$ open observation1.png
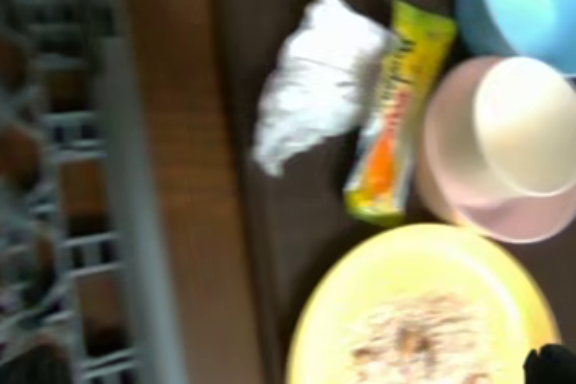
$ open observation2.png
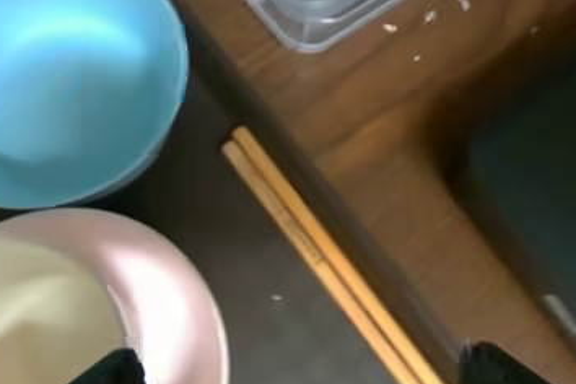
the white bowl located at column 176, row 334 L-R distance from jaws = 4.1 cm to the left.
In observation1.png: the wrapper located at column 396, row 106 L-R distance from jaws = 6.4 cm to the right.
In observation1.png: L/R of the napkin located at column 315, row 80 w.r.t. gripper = Right.
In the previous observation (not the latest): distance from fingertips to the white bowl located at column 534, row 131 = 25.6 cm.
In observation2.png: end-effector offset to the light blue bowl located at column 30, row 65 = 12.7 cm to the left; 1.3 cm up; 18.3 cm forward.
